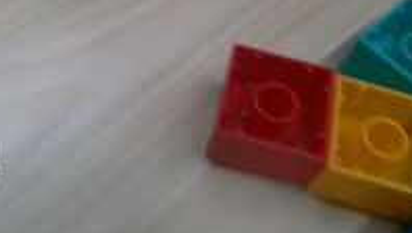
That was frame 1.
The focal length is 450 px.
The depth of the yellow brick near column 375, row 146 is 141 millimetres.
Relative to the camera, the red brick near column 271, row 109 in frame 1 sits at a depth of 143 millimetres.
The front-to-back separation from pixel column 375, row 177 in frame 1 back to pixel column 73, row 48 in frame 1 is 31 millimetres.
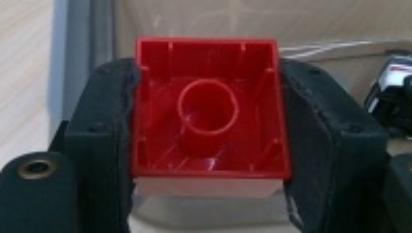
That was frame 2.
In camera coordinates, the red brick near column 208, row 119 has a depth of 118 millimetres.
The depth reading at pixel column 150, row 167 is 101 millimetres.
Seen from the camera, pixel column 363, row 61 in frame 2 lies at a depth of 321 millimetres.
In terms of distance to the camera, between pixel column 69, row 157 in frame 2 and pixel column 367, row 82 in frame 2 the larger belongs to pixel column 367, row 82 in frame 2.
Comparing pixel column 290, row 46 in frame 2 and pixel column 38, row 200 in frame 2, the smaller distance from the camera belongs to pixel column 38, row 200 in frame 2.
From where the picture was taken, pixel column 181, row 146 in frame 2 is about 108 millimetres away.
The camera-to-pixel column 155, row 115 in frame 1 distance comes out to 151 millimetres.
